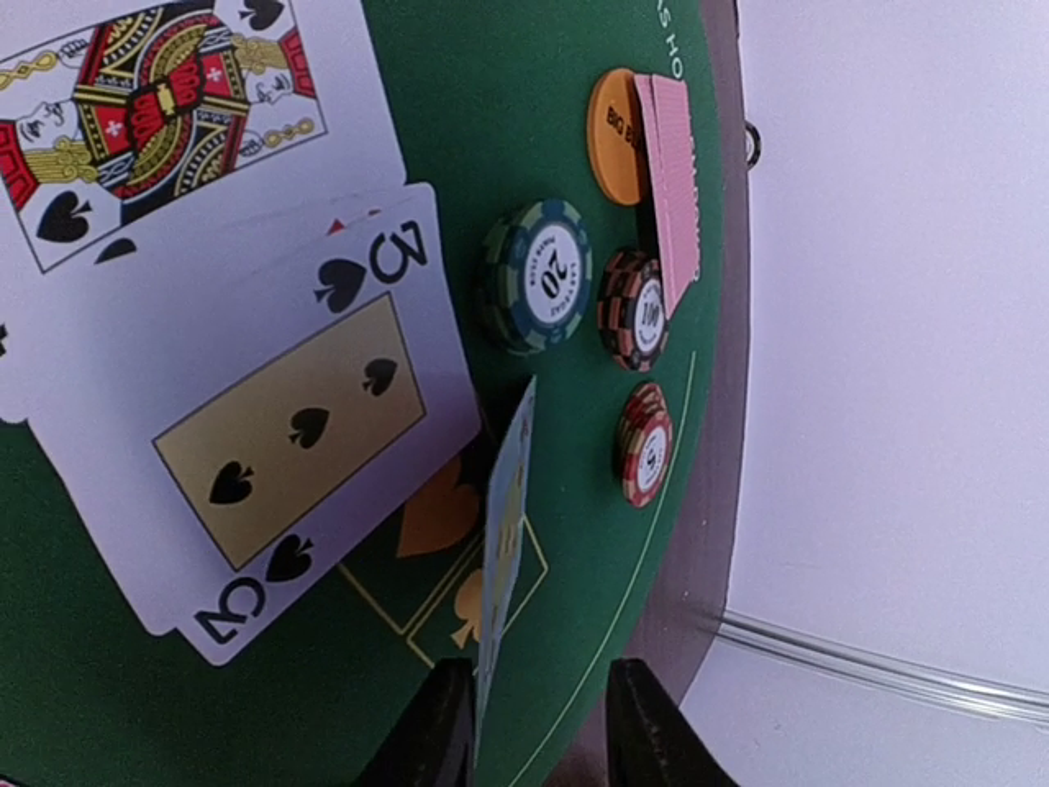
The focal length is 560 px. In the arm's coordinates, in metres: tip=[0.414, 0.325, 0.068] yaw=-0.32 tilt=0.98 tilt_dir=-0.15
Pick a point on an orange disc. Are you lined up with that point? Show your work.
Orange disc: at (613, 118)
Going straight down, the gripper lands at: (364, 594)
Gap right in the image: about 0.106 m
Gap up in the image: about 0.117 m
Image right, in the arm's axes = (cos(yaw), sin(yaw)) = (cos(-0.32), sin(-0.32)) = (0.949, -0.315)
Image up, in the arm's axes = (-sin(yaw), cos(yaw)) = (0.315, 0.949)
Move = gap right * image right + gap up * image up = 0.106 * (0.949, -0.315) + 0.117 * (0.315, 0.949) = (0.137, 0.078) m
Goal = tip + move = (0.414, 0.325) + (0.137, 0.078) = (0.551, 0.403) m
Length of the move = sqrt(0.137^2 + 0.078^2) = 0.158 m
Lined up (within 0.02 m)? 0.158 >= 0.02, so no
